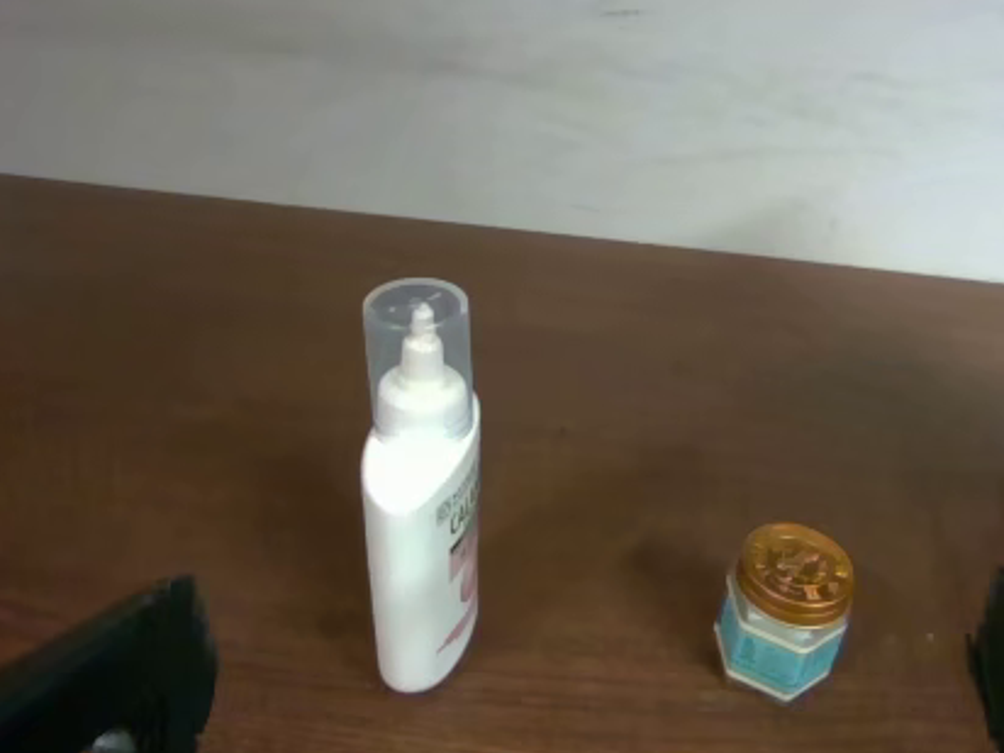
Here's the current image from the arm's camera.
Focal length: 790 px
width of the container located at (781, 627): 0.041 m
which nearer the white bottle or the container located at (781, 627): the white bottle
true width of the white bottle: 0.036 m
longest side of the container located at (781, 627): 0.060 m
